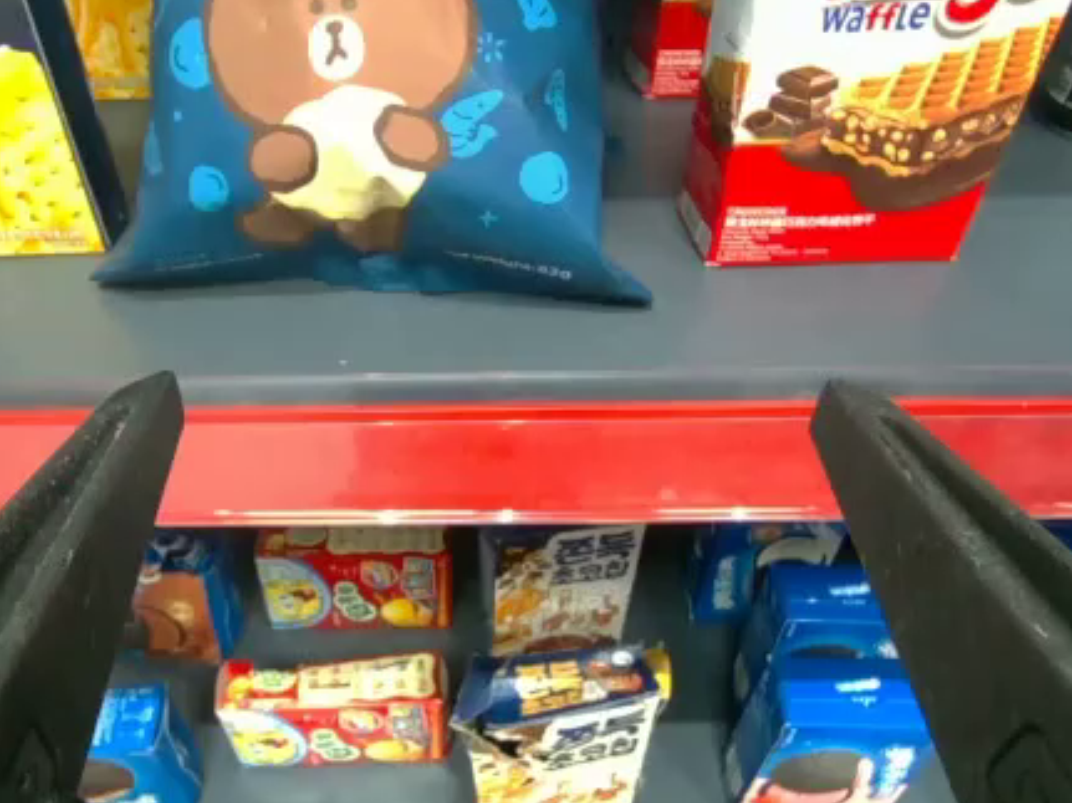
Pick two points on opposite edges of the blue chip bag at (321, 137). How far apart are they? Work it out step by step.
Actual span ≈ 14.9 cm
Opposite edges: (150, 132), (603, 147)
Apparent span = √((603 − 150)² + (147 − 132)²) = 453 px
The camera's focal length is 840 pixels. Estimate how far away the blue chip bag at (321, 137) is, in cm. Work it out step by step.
Distance = focal length × actual span / apparent span = 840 × 14.9 / 453 = 27.6 cm
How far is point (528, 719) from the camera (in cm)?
44.3
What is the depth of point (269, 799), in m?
0.561
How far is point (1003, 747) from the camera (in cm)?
8.3
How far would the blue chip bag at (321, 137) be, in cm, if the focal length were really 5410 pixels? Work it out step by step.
Distance = focal length × actual span / apparent span = 5410 × 14.9 / 453 = 177.9 cm
